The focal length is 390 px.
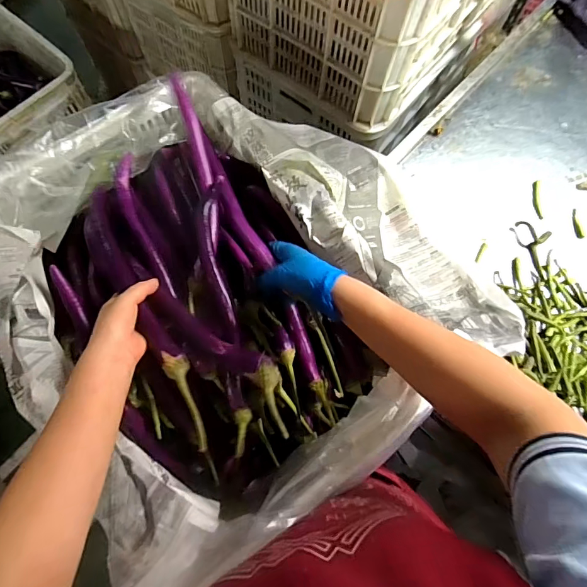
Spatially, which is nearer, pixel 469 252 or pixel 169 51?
pixel 469 252

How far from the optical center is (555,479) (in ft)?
0.897

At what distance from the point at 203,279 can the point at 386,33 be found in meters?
0.476

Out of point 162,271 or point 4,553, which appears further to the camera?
point 162,271

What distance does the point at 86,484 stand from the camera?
1.150 ft

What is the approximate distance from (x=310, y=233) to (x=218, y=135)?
0.707ft

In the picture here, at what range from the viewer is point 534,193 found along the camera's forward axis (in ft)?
2.217

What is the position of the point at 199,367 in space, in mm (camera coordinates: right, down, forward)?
(-120, 91, 499)

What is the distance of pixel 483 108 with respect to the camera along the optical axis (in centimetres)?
73.2

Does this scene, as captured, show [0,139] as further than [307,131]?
Yes

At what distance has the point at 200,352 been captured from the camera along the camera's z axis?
49.3cm

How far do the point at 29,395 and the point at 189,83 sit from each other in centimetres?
49.8

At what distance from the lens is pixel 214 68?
962 millimetres

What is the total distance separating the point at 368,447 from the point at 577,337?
36.2cm

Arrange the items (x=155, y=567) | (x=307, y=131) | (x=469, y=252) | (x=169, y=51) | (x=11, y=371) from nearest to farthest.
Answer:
(x=155, y=567), (x=11, y=371), (x=469, y=252), (x=307, y=131), (x=169, y=51)

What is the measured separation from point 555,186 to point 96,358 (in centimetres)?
75.5

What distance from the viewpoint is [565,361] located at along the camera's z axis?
1.832 feet

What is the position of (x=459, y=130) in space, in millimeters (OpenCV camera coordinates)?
(300, -299, 713)

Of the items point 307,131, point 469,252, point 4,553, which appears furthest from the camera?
point 307,131

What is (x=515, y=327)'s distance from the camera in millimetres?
480

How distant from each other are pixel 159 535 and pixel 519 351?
1.380ft

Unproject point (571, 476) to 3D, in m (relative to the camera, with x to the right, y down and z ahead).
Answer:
(0.177, 0.115, 0.272)

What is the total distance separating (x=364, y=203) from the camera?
624 millimetres
